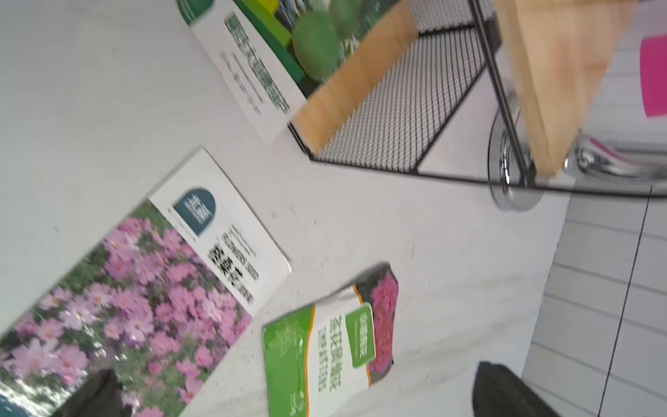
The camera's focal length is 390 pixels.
Input: depth of the point at <244, 12>
[cm] No need to be exact. Reply in plain English.
Output: The point at <244, 12> sits 22 cm from the camera.
Input: depth of the point at <199, 47>
[cm] No need to be exact. Reply in plain English.
Output: The point at <199, 47> sits 22 cm from the camera.
Input: depth of the point at <109, 379>
[cm] No need to be exact. Reply in plain English.
Output: The point at <109, 379> sits 8 cm from the camera.
Input: depth of the point at <506, 189>
[cm] No need to be exact. Reply in plain English.
Output: The point at <506, 189> sits 57 cm from the camera.
Input: depth of the point at <202, 64>
[cm] No need to be exact. Reply in plain English.
Output: The point at <202, 64> sits 23 cm from the camera.
Input: depth of the point at <63, 2>
[cm] No need to be exact. Reply in plain English.
Output: The point at <63, 2> sits 17 cm from the camera.
Input: Camera-to-point at <94, 172> range? [cm] No need to be exact. Reply in plain English.
Output: Relative to the camera, the point at <94, 172> sits at a depth of 20 cm.
Input: Calculate the distance from the point at <63, 2> to the point at <506, 189>. [cm] No need to be exact. Reply in plain English.
Output: Between the point at <63, 2> and the point at <506, 189>, the distance is 55 cm.
